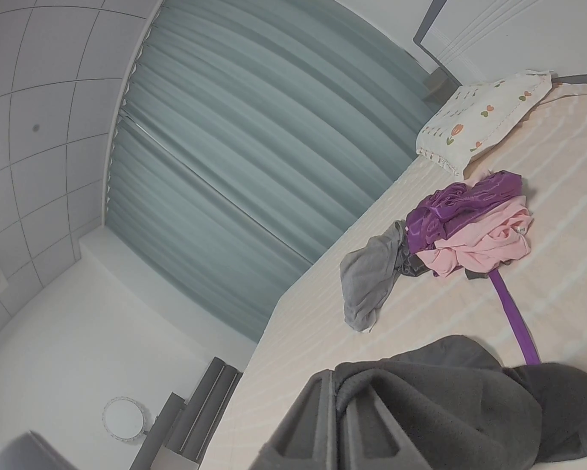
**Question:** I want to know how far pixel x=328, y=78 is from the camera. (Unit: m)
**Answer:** 1.32m.

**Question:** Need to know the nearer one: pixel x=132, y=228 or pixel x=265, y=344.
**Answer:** Pixel x=265, y=344.

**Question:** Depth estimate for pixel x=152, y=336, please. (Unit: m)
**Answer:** 2.50m.

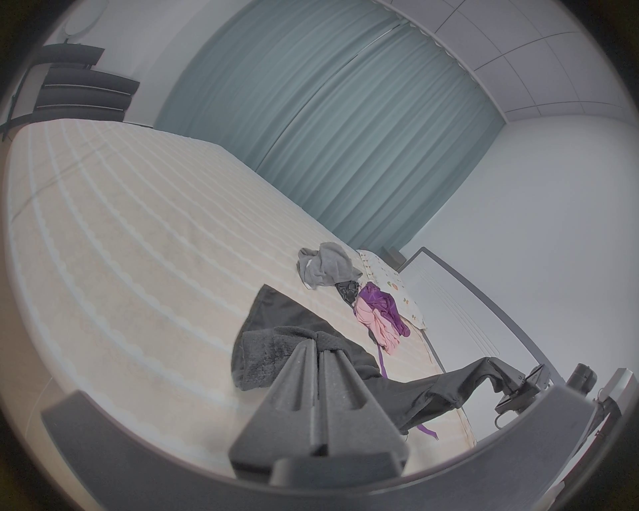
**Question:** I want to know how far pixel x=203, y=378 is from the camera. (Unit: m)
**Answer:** 0.17m.

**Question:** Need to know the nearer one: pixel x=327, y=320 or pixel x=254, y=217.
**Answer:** Pixel x=327, y=320.

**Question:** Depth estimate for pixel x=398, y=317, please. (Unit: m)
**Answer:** 0.59m.

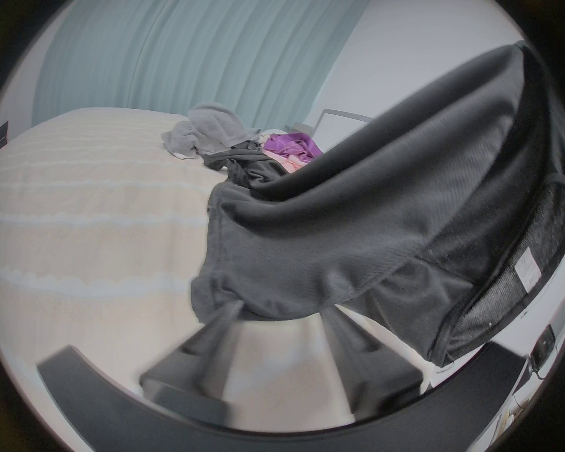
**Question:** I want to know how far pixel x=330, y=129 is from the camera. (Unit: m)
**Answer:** 1.06m.

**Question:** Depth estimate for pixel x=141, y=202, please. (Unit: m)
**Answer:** 0.14m.

